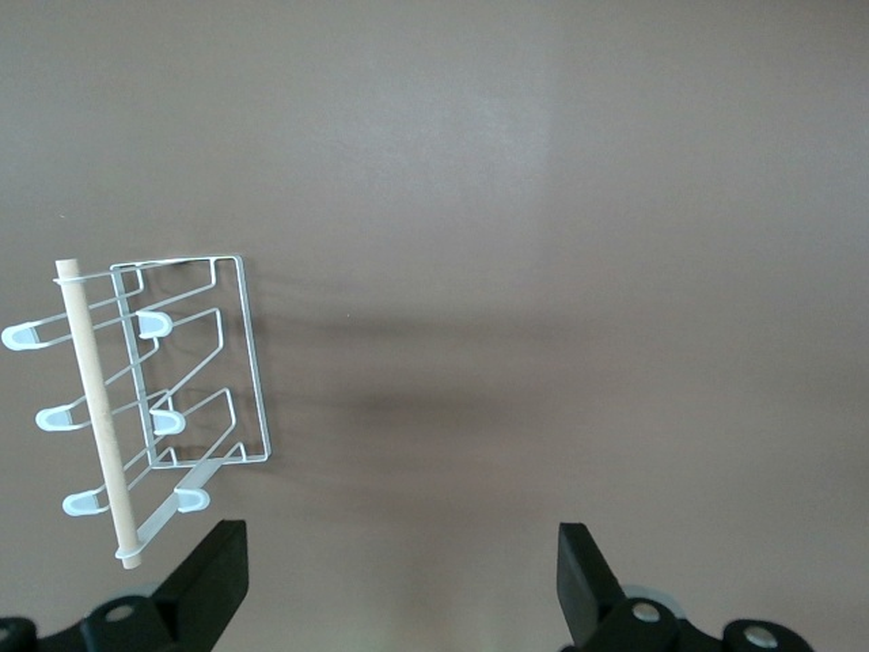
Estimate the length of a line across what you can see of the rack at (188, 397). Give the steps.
Actual size ≈ 19.7 cm
Edge pixels: (37, 422), (261, 389)
Size in pixels = √((261 - 37)² + (422 - 389)²) = 226 px
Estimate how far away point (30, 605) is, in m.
0.632
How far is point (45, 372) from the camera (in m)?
0.565
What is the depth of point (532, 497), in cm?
59.6
